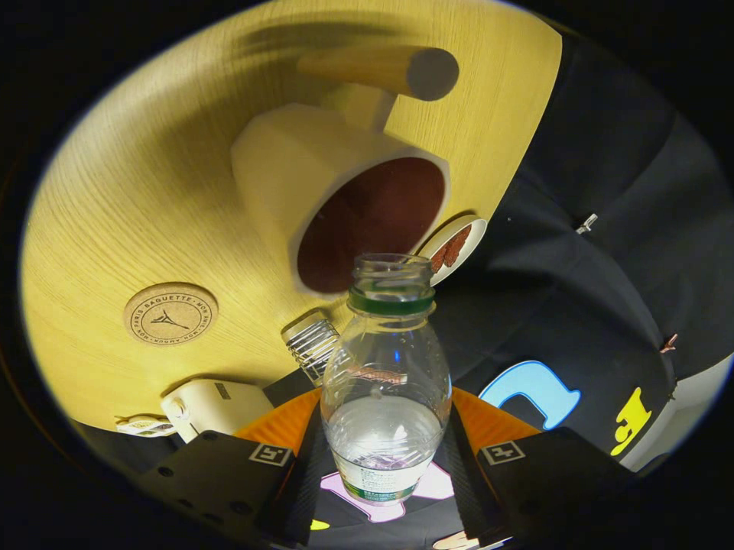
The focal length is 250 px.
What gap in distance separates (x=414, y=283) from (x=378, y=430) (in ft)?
0.232

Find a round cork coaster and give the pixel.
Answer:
[170, 313]

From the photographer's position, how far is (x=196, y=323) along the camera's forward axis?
8.61 inches

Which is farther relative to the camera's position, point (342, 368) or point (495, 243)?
point (495, 243)

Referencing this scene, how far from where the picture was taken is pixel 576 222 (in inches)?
25.93

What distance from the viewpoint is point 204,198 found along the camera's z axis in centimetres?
14.6

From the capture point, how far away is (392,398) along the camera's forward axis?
86 millimetres

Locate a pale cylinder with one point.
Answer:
[391,70]

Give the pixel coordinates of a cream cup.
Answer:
(345, 206)

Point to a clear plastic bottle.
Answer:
(385, 382)

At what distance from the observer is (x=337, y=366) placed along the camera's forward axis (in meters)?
0.099

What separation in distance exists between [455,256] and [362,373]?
0.495 m

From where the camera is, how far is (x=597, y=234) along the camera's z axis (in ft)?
1.962

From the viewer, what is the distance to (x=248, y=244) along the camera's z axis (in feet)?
0.702

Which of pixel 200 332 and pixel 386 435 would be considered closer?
pixel 386 435

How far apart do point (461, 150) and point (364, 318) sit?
32.0cm

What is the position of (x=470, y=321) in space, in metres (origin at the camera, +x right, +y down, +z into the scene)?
(0.262, 0.136, 0.588)

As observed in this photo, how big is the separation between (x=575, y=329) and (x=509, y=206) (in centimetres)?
55.3

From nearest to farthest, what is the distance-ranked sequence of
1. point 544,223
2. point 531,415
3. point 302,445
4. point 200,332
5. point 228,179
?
point 302,445
point 228,179
point 200,332
point 531,415
point 544,223

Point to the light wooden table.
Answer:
(123, 191)

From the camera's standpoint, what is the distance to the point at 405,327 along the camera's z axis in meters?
0.091

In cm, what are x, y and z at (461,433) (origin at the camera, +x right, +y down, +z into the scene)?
(3.7, 7.4, 7.7)
